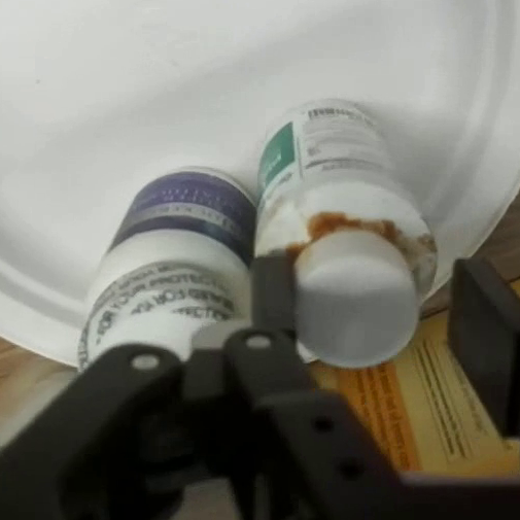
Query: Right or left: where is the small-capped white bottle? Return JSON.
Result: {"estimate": "right"}
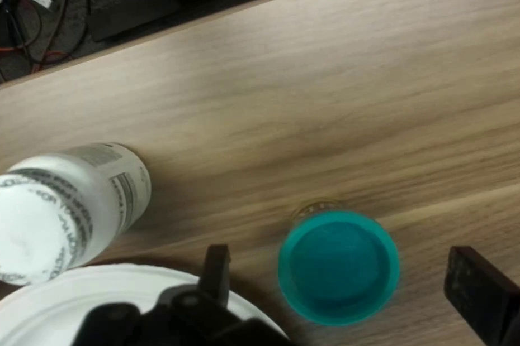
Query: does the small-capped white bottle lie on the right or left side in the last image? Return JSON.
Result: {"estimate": "left"}
